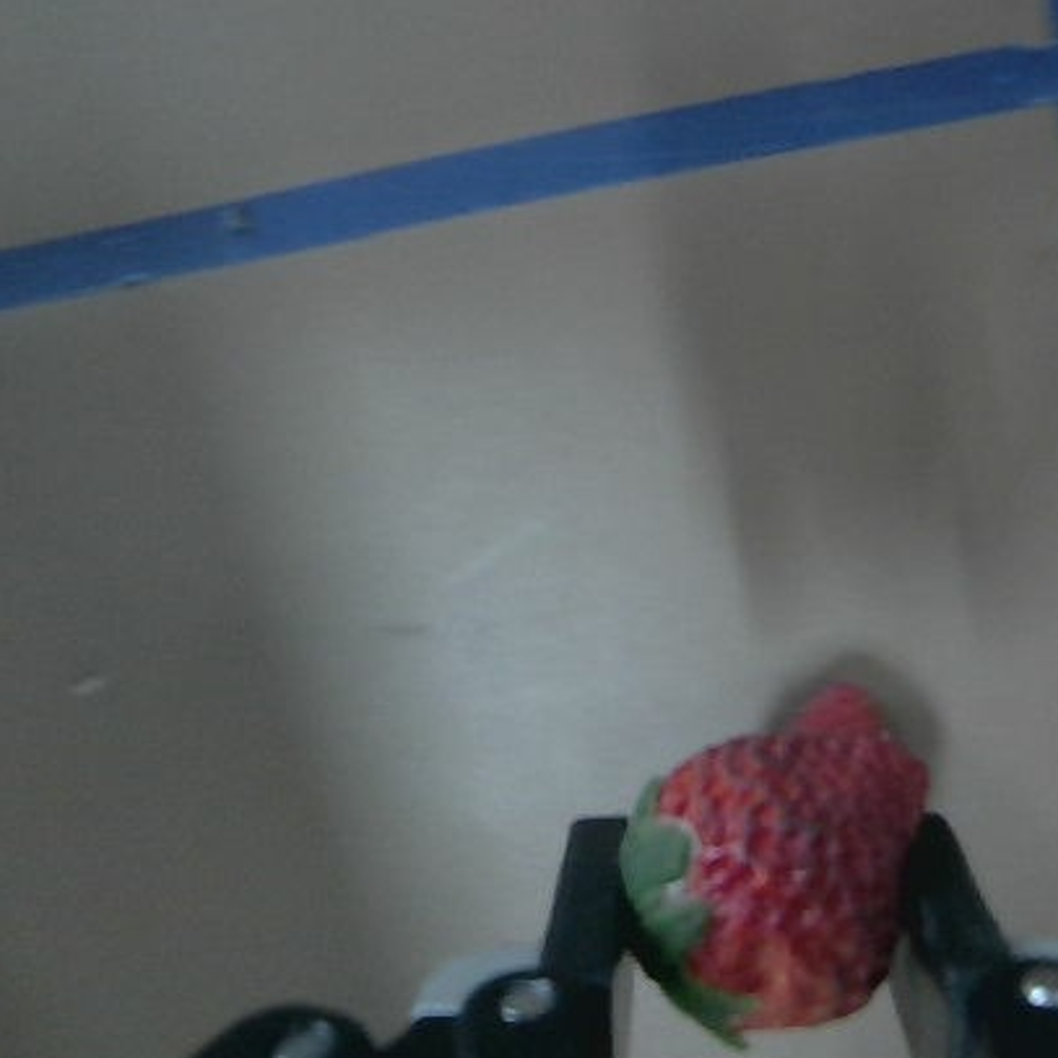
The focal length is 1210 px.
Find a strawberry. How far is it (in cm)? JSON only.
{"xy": [760, 853], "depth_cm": 12.8}
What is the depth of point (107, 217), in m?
0.201
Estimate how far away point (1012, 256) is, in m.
0.191
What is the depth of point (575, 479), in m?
0.203
